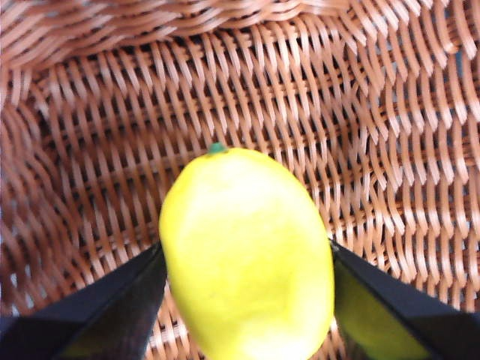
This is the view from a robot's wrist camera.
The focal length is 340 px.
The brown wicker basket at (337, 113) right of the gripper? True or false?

true

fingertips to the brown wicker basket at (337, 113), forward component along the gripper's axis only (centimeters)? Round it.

4 cm

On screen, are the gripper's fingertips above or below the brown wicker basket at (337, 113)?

below

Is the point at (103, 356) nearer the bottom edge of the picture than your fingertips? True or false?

true

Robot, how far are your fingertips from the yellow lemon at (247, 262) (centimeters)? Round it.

3 cm

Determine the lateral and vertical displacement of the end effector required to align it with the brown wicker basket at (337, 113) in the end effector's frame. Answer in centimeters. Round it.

right 4 cm / up 5 cm

